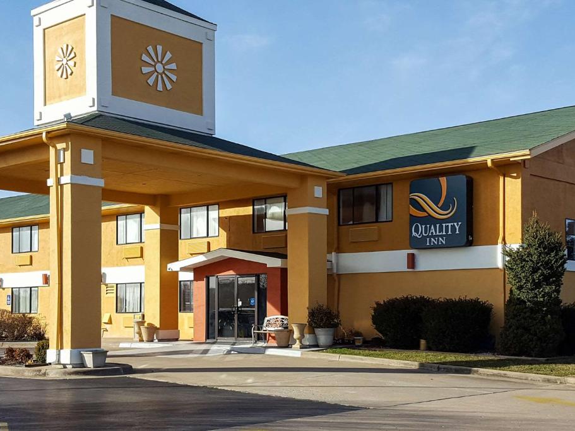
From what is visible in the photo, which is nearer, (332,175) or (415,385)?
(415,385)

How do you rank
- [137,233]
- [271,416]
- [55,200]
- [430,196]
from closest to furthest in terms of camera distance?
[271,416], [55,200], [430,196], [137,233]

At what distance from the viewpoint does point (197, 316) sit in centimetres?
2817

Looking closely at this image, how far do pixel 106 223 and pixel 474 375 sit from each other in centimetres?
2081

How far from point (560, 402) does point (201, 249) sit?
18164 millimetres

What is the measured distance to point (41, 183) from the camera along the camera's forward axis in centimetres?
2439

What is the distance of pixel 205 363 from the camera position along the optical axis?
20.7m

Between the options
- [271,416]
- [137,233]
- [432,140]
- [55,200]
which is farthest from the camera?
[137,233]

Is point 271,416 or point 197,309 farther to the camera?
point 197,309

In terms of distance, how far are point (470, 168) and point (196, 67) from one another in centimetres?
866

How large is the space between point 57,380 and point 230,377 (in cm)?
353

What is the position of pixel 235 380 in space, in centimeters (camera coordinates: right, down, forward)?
(-106, 337, 1703)

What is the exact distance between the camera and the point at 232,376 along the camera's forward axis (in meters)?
17.7

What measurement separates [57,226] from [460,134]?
1456cm

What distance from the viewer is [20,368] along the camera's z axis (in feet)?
59.4

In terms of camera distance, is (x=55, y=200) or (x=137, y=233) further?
(x=137, y=233)

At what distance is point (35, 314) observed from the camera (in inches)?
1454

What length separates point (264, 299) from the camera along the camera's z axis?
87.4ft

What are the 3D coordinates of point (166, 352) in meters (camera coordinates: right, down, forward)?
(-3.52, 3.98, 24.19)

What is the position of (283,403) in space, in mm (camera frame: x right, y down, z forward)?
(-61, 3053, 13508)

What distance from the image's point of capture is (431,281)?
24233 mm

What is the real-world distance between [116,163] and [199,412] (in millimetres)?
10787

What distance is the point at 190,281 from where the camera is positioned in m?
30.4
